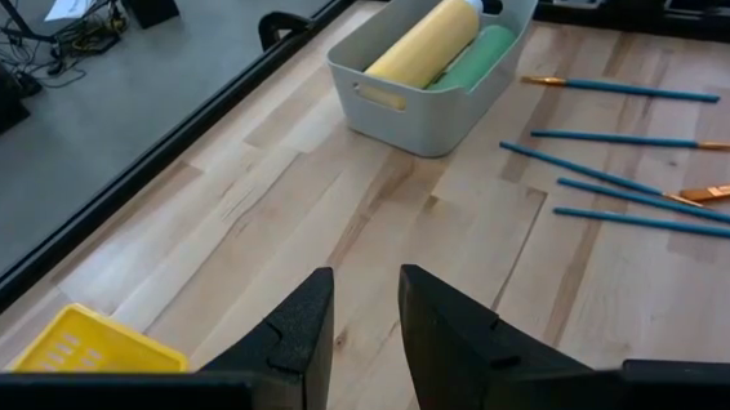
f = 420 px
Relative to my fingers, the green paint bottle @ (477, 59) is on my right.
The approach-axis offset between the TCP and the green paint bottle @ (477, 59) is 13.2 inches.
